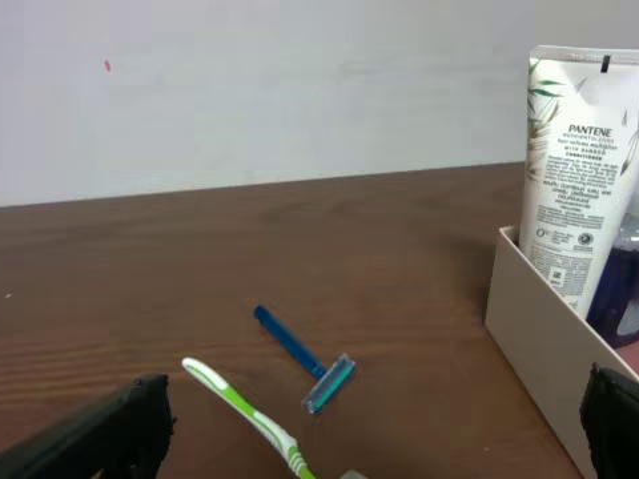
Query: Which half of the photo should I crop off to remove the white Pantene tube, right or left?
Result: right
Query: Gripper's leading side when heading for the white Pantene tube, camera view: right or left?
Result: right
